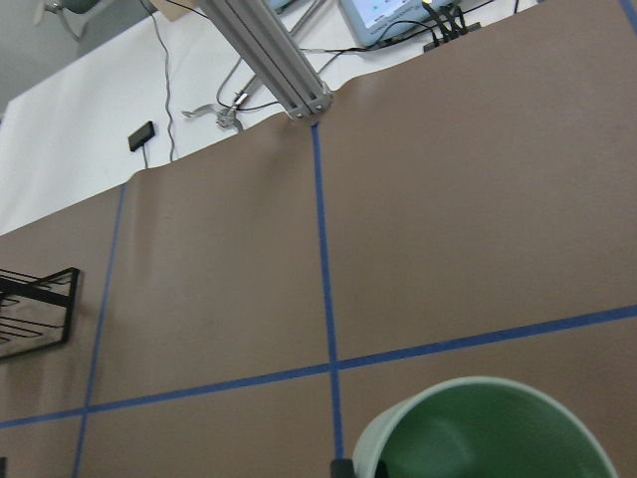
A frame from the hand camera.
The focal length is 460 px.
I'm trying to figure out if the spot at pixel (514, 453) or the spot at pixel (441, 161) is closer to the camera. Which? the spot at pixel (514, 453)
Let me know the depth of the spot at pixel (301, 422). [centimeters] approximately 50.9 centimeters
If you stretched a string from the spot at pixel (441, 161) straight to the spot at pixel (534, 217), how long would it be? [centimeters] approximately 12.9 centimeters
Which of these two is further from the camera: the spot at pixel (365, 140), the spot at pixel (534, 217)? the spot at pixel (365, 140)
Which is further into the scene, the spot at pixel (271, 185) or the spot at pixel (451, 405)? the spot at pixel (271, 185)
Could you work out the distance between the spot at pixel (301, 422) and the spot at pixel (451, 405)? [centimeters] approximately 35.3 centimeters
